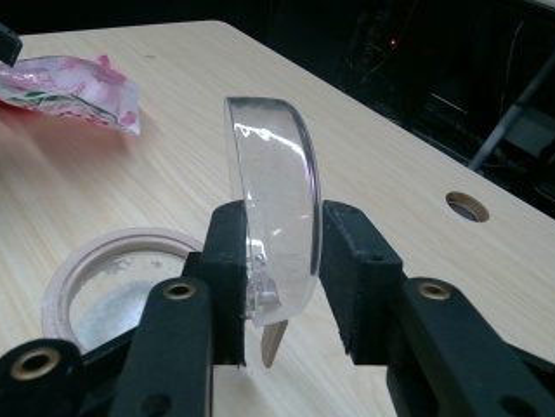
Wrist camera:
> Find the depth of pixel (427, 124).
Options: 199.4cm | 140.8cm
199.4cm
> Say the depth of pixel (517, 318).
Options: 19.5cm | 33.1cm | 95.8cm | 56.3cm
33.1cm
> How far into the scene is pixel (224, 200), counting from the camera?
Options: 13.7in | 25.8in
13.7in
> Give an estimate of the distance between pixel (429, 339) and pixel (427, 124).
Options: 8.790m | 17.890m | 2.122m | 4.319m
2.122m
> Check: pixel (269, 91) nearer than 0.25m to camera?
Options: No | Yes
No
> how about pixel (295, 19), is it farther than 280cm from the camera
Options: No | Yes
No
